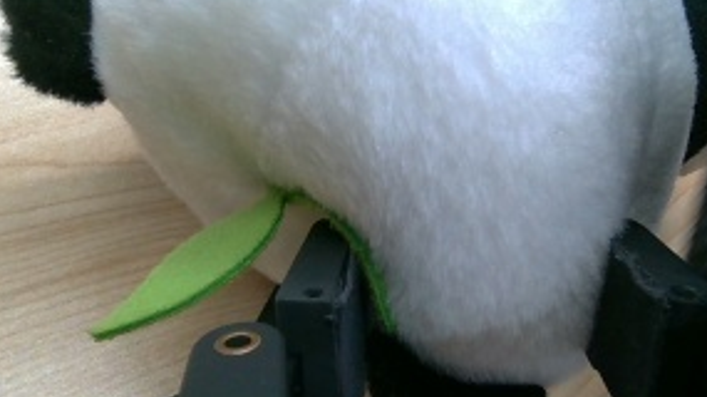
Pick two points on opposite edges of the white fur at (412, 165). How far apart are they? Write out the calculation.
Physical span ≈ 9.6 cm
Endpoints: (155, 165), (675, 165)
Span in the image = 675 - 155 = 520 px
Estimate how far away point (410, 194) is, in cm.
7.8
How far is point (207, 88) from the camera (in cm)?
8.3
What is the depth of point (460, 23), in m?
0.07
